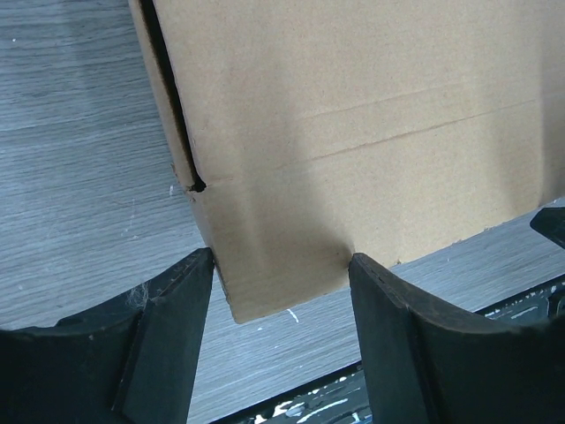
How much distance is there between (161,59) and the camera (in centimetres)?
12.4

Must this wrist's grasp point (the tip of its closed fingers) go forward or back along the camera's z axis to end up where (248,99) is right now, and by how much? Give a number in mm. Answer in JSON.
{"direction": "back", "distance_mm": 25}

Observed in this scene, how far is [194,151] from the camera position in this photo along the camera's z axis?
0.406 feet

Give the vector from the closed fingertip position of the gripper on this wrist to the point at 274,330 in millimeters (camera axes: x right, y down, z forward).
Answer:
(-4, 72, 113)

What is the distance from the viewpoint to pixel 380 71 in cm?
14.2

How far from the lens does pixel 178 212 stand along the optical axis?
8.35 inches

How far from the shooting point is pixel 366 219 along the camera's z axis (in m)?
0.150

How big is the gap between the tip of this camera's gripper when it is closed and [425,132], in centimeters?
8.5

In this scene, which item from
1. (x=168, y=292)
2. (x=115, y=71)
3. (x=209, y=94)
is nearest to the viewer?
(x=168, y=292)

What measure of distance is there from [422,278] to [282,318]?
13.1cm

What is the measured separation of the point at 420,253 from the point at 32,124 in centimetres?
20.4

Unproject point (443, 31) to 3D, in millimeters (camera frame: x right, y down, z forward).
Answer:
(70, -80, 150)

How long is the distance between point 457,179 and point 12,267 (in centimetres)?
23.8

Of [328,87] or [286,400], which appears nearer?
[328,87]

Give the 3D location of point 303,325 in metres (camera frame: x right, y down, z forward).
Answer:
(0.016, 0.088, 0.270)

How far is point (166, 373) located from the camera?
0.092 meters

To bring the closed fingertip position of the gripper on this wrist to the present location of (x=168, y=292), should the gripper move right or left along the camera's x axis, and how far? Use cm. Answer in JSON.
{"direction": "left", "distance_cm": 3.0}

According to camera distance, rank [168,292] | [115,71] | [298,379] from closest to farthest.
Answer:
[168,292] < [115,71] < [298,379]

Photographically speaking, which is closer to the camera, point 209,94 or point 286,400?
point 209,94

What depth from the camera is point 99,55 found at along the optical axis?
0.576ft

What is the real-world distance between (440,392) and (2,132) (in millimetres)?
213

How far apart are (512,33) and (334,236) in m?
0.131

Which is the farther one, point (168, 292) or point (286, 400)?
point (286, 400)

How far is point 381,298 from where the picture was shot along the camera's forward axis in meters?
0.099

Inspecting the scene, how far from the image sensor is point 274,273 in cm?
14.1

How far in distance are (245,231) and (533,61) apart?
0.166 metres

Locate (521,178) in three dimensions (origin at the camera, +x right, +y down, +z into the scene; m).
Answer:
(0.126, -0.018, 0.180)
